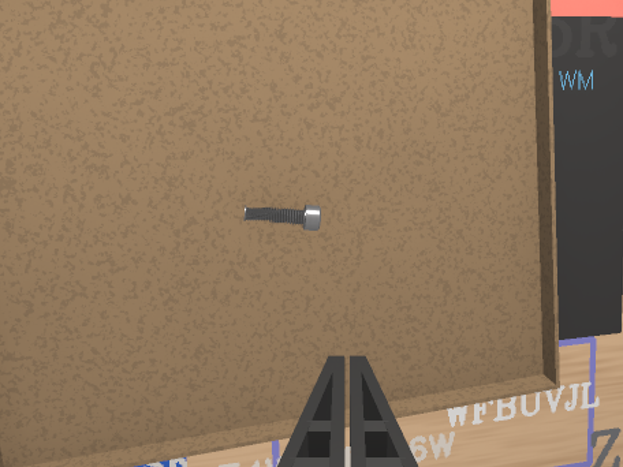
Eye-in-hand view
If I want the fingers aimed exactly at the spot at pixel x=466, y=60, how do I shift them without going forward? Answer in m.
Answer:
0.062 metres to the right and 0.028 metres up.
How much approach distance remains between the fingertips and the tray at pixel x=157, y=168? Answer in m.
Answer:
0.157 metres.
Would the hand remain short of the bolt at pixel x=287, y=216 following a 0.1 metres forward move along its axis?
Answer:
Yep.
